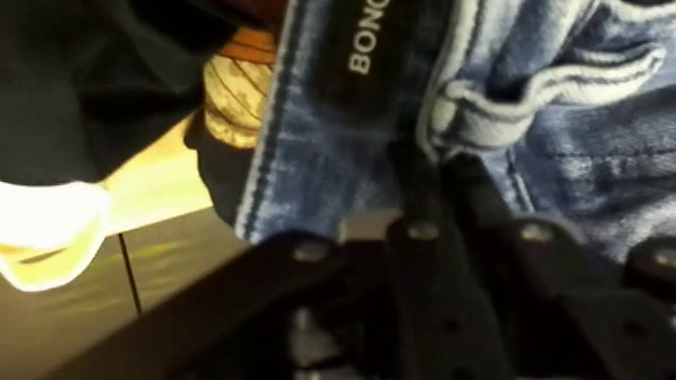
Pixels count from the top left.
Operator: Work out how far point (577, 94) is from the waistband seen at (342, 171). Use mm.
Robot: 50 millimeters
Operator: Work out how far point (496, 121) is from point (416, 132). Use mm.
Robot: 16 millimeters
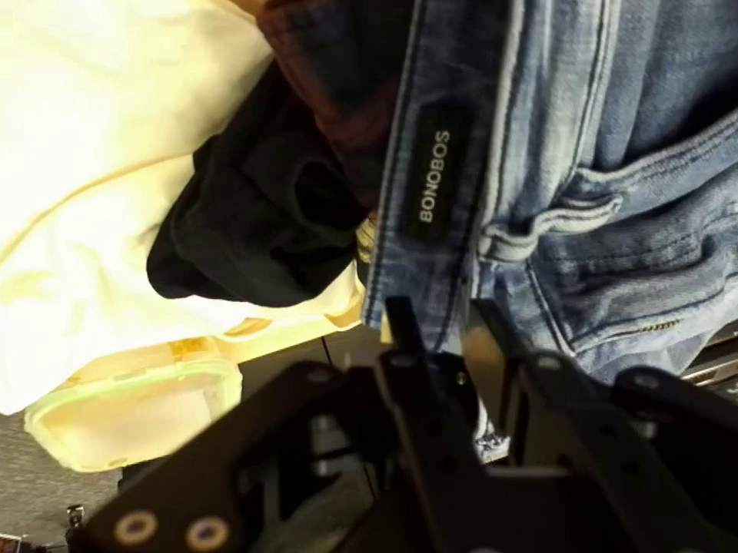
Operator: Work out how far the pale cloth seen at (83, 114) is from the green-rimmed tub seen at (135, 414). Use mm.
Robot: 267 millimeters
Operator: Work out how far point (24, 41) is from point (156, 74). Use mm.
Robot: 52 millimeters
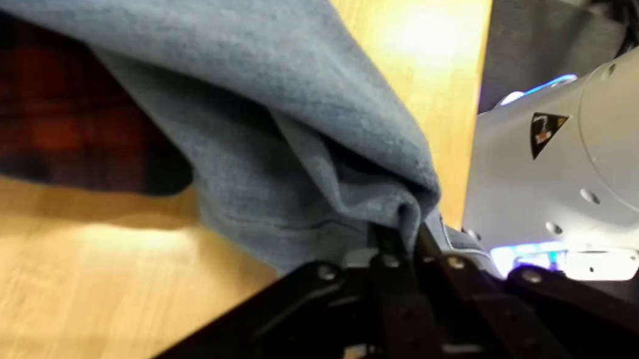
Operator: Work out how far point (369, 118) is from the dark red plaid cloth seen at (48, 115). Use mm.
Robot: 109 millimeters
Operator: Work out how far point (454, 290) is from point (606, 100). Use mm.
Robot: 229 millimeters
